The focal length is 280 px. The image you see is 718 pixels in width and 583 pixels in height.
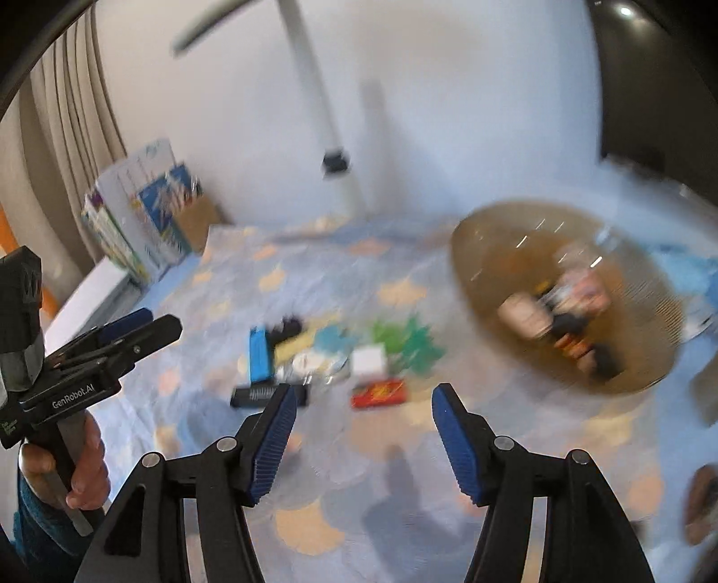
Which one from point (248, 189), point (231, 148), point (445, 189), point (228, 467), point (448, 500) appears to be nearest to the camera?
point (228, 467)

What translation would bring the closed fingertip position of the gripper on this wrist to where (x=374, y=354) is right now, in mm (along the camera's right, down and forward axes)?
(10, -3, 106)

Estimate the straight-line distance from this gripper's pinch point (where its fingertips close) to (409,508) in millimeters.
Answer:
113

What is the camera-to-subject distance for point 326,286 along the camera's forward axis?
339 millimetres

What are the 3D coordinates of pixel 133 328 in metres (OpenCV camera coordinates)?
(-0.201, 0.011, 0.184)

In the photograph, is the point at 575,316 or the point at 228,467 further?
the point at 575,316

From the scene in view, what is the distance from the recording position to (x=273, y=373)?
0.267m

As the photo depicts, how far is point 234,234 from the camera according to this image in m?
0.494

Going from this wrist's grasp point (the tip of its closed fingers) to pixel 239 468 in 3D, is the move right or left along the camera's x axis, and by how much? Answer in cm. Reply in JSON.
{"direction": "left", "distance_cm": 3.5}

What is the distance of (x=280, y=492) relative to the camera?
186 mm

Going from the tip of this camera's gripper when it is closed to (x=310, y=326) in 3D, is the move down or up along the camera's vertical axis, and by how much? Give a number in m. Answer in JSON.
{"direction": "up", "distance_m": 0.024}

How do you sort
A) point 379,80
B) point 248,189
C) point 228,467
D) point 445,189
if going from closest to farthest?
point 228,467
point 379,80
point 445,189
point 248,189

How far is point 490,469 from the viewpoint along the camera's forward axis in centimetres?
6.5

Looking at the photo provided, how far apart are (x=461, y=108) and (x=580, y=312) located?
295mm

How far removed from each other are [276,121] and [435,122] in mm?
264

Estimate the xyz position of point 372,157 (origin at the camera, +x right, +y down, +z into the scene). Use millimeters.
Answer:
(18, -246, 378)

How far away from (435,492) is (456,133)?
0.415 metres

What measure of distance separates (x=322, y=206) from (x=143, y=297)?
1.465ft

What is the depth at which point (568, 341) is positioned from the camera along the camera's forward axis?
205 millimetres

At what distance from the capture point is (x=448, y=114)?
290 millimetres

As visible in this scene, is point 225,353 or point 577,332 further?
point 225,353

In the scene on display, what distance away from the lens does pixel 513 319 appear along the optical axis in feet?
0.778

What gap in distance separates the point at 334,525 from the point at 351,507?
0.065 ft

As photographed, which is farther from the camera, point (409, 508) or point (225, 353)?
point (225, 353)

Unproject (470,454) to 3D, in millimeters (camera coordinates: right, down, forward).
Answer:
(33, 42, 71)

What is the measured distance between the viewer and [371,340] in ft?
0.920

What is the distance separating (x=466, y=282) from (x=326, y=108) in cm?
27.1
